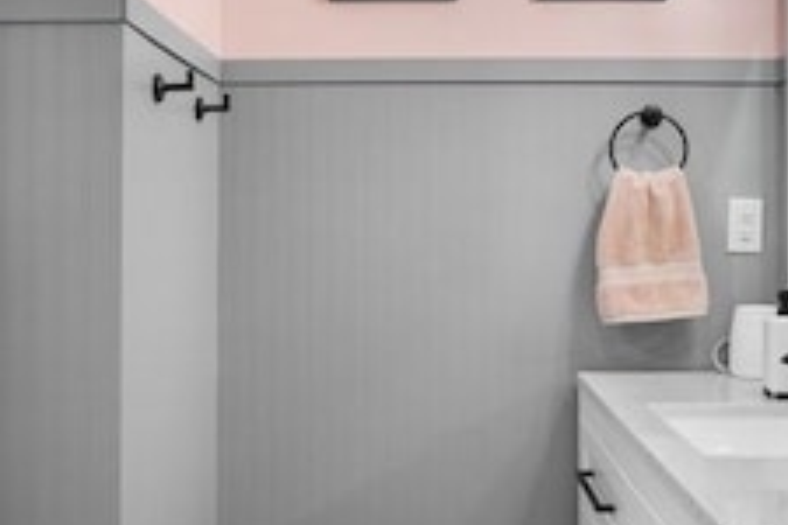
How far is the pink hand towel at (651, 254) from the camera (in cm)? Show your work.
Endpoints: (651, 170), (651, 323)
True span ~ 35.1 cm
Span in pixels = 323 - 170 = 153 px
Focal length ~ 1110 px
Distance = focal length * true span / span in pixels = 1110 * 35.1 / 153 = 254.6 cm
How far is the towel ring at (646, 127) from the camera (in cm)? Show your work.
Endpoints: (606, 143), (690, 143)
True span ~ 19.9 cm
Span in pixels = 690 - 606 = 84 px
Distance = focal length * true span / span in pixels = 1110 * 19.9 / 84 = 263.0 cm
